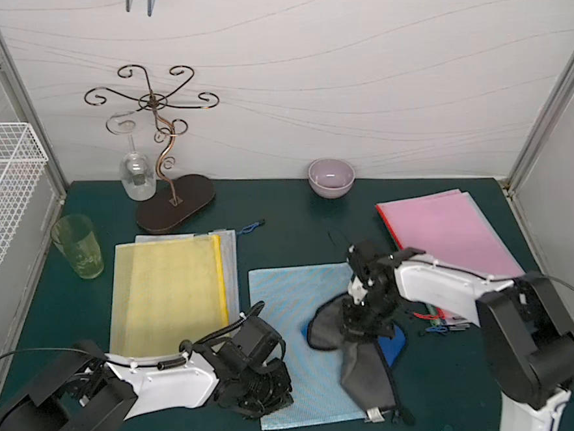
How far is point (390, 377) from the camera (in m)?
0.89
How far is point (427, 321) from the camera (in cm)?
98.6
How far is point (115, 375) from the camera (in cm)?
49.7
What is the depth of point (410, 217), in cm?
116.9
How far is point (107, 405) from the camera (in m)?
0.46
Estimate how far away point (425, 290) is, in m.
0.67
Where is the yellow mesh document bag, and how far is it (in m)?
(166, 295), 1.023 m
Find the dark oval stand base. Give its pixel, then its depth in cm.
(174, 204), 118.2 cm
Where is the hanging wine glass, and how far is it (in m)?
(139, 180), 0.953 m
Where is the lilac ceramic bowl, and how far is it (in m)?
(328, 179), 1.214 m
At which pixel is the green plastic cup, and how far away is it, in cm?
(79, 244), 96.6 cm
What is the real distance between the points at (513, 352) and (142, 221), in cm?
85.4
